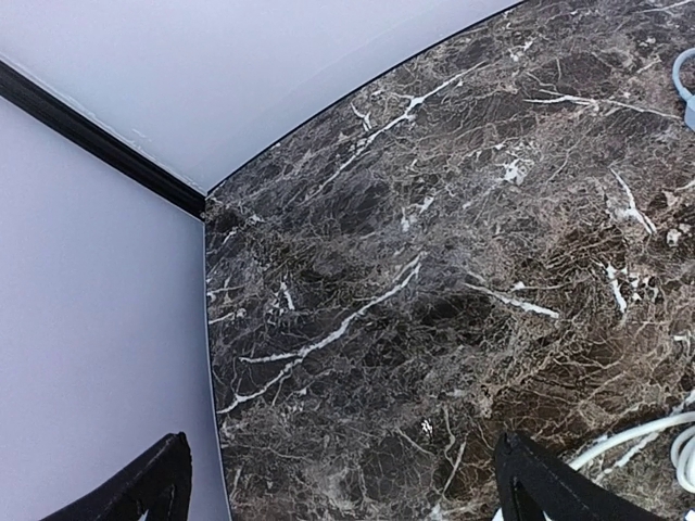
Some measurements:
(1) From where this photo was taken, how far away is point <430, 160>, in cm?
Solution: 37.3 centimetres.
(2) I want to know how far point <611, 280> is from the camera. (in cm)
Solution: 23.7 centimetres.
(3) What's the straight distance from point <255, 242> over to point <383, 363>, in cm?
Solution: 23.7 centimetres.
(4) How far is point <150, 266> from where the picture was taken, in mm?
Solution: 482 millimetres.
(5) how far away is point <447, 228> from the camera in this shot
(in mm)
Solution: 333 millimetres.
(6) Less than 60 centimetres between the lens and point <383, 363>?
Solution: Yes.
